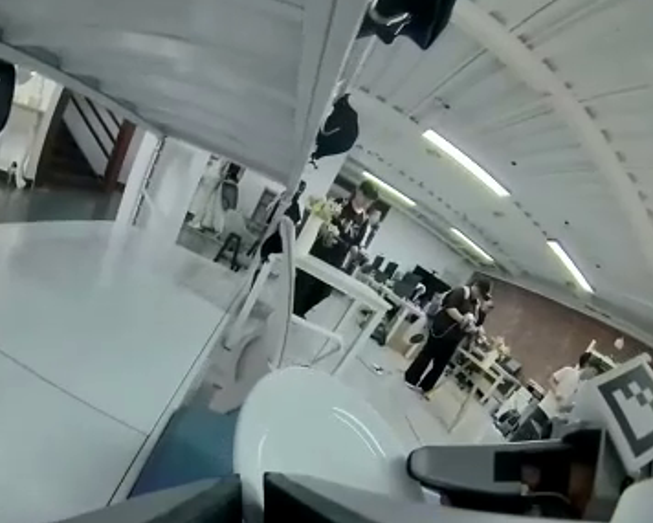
Operator: The surface at (255, 77) vs the plate at (329, 417), which is nearer the lens?
Robot: The plate at (329, 417)
Operator: How far away does the surface at (178, 404) sit from the point where this was shot?
Robot: ~25.2 centimetres
Operator: From the camera, how far is the surface at (136, 197)?
Robot: ~101.3 centimetres
Operator: What's the z-distance of the surface at (156, 325) from the camera?
Robot: ~38.6 centimetres
